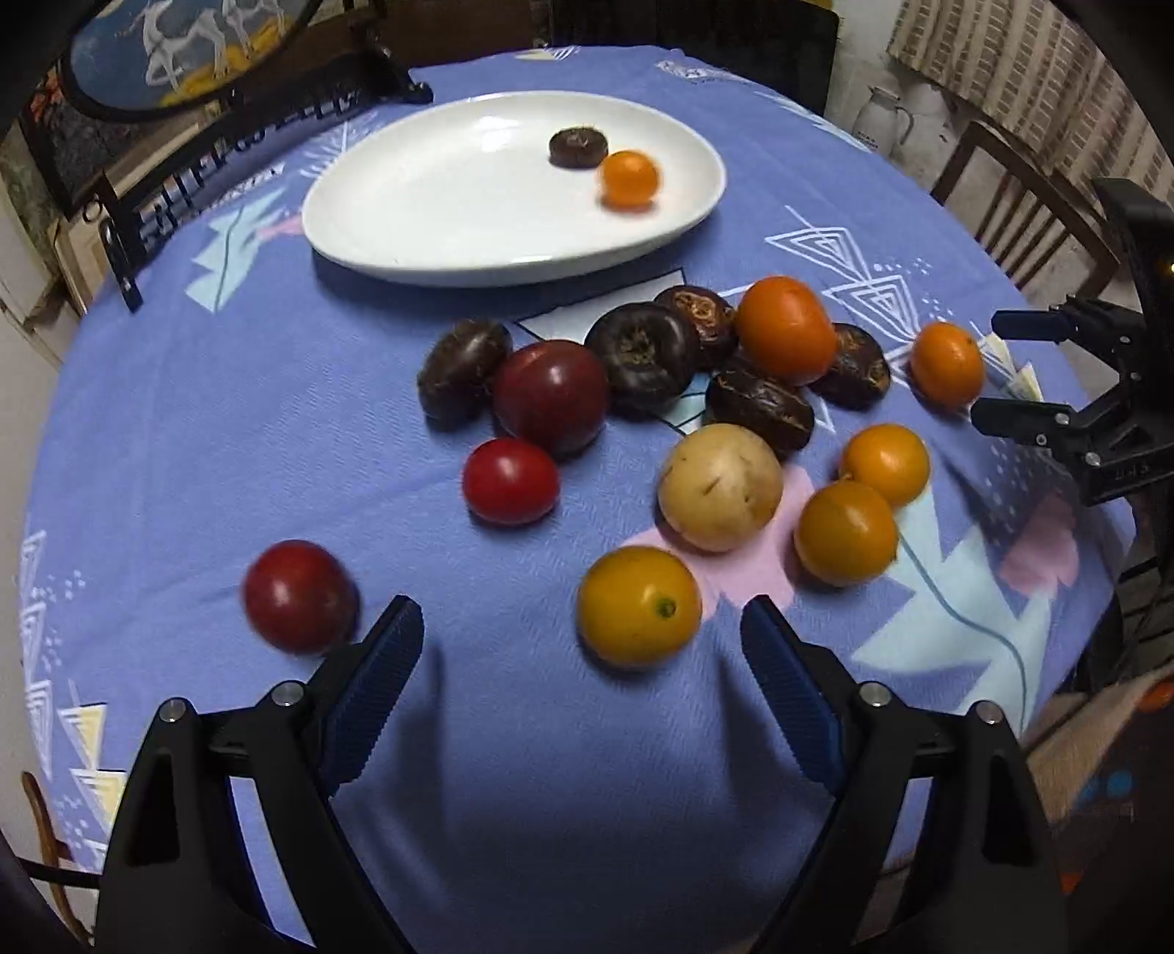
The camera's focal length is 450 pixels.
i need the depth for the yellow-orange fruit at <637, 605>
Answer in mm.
109 mm

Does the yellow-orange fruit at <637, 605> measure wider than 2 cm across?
yes

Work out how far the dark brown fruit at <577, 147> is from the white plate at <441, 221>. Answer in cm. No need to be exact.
10 cm

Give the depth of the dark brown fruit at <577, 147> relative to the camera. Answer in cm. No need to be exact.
23 cm

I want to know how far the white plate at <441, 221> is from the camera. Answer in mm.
219 mm

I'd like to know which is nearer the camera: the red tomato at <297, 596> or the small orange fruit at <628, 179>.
the red tomato

